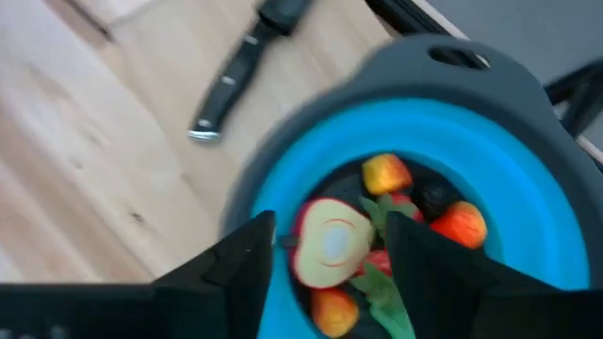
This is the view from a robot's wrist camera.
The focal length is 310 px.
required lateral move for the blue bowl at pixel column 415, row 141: right
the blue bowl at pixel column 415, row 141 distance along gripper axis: 9.7 cm
